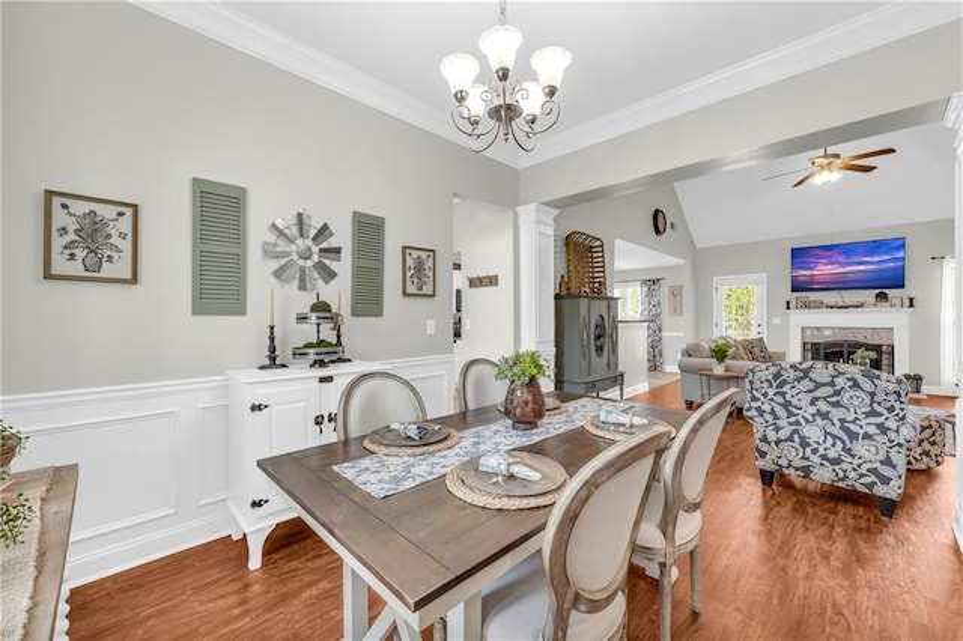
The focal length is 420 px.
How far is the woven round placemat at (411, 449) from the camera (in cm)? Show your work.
Edges: (363, 447), (460, 439)
Physical span ≈ 37.0 cm
Span in pixels = sqrt((460 - 363)^2 + (447 - 439)^2) = 97 px
Distance from the camera = focal length * physical span / span in pixels = 420 * 37.0 / 97 = 160.2 cm
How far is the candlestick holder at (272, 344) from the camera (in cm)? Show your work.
Edges: (268, 324), (282, 368)
Physical span ≈ 26.5 cm
Span in pixels = sqrt((282 - 268)^2 + (368 - 324)^2) = 46 px
Distance from the camera = focal length * physical span / span in pixels = 420 * 26.5 / 46 = 242.0 cm
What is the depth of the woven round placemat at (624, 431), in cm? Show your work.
Edges: (585, 428), (676, 433)
Physical span ≈ 38.6 cm
Span in pixels = sqrt((676 - 585)^2 + (433 - 428)^2) = 91 px
Distance from the camera = focal length * physical span / span in pixels = 420 * 38.6 / 91 = 178.2 cm
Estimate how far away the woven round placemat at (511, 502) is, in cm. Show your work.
Edges: (445, 483), (557, 499)
Physical span ≈ 31.7 cm
Span in pixels = sqrt((557 - 445)^2 + (499 - 483)^2) = 113 px
Distance from the camera = focal length * physical span / span in pixels = 420 * 31.7 / 113 = 117.8 cm
